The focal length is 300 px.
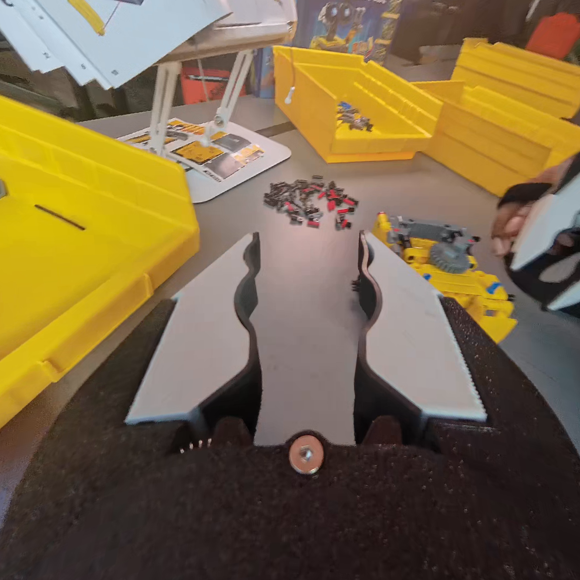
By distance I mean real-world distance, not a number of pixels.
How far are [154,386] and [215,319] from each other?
0.023m

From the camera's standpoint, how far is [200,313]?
9.1 cm

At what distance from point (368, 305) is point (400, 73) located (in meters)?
0.929

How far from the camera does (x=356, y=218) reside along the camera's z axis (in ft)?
1.293

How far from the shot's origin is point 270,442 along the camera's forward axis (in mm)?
215

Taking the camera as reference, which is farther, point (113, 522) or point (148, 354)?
point (148, 354)

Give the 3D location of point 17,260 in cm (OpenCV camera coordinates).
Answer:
(-23.3, -2.7, 27.8)

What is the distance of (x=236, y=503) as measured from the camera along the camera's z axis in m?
0.050

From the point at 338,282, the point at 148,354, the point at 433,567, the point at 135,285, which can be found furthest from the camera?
the point at 338,282

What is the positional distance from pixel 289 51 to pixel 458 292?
617mm

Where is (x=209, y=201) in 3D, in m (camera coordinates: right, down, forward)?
(-0.100, -0.114, 0.376)

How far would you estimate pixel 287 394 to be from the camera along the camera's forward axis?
0.776 ft

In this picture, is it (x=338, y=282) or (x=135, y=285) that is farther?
(x=338, y=282)

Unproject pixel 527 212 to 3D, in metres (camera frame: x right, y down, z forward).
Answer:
(0.197, -0.064, 0.225)

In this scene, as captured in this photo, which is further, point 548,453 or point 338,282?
point 338,282

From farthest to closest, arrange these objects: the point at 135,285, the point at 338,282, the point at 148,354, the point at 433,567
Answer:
the point at 338,282, the point at 135,285, the point at 148,354, the point at 433,567

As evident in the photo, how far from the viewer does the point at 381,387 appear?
70mm

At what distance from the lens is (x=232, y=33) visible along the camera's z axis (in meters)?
0.288

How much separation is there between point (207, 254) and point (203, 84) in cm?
196.8

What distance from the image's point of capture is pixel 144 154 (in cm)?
24.0

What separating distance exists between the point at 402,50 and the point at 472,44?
402mm

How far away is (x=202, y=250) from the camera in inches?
12.70

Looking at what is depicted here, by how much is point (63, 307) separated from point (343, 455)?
0.275m
